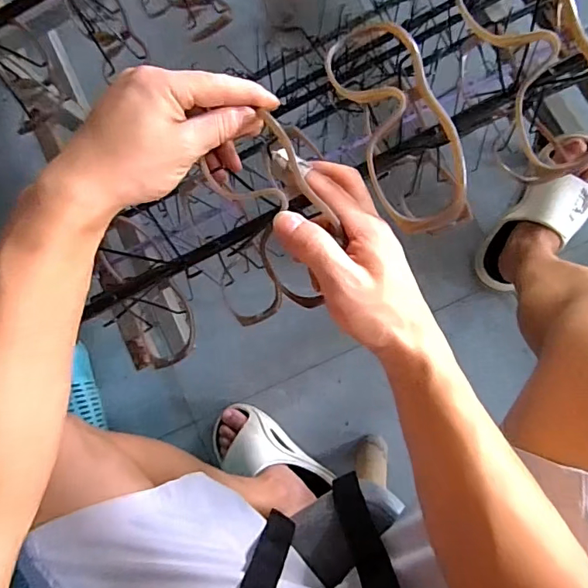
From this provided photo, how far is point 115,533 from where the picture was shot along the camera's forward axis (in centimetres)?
44.0

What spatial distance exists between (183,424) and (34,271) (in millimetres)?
597

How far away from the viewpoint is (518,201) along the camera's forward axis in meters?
0.680

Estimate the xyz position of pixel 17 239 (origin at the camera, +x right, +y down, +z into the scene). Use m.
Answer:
(-0.148, -0.029, 0.263)

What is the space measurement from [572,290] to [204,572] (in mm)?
417

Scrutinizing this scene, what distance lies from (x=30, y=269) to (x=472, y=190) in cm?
66.4

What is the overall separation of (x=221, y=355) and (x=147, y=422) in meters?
0.165

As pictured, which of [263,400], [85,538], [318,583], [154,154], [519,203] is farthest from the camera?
[263,400]

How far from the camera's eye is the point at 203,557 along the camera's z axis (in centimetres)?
46.0

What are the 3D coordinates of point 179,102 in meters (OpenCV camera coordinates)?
(-0.066, -0.111, 0.278)

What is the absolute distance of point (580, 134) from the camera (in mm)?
622

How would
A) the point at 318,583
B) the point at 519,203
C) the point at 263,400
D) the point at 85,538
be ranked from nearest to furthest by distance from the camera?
the point at 85,538 < the point at 318,583 < the point at 519,203 < the point at 263,400

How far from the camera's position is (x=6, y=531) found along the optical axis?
263mm

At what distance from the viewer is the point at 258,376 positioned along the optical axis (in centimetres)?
79.2

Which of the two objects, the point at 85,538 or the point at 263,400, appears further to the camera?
the point at 263,400

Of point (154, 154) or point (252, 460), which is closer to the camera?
point (154, 154)

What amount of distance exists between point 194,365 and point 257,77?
1.486 ft

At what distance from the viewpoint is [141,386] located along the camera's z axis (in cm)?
80.9

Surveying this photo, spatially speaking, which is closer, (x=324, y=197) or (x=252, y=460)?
(x=324, y=197)

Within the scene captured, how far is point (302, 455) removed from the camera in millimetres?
762

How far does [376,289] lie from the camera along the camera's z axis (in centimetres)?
27.7

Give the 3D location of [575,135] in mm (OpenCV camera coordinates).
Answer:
(375, -211, 625)

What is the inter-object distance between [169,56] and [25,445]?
0.644m
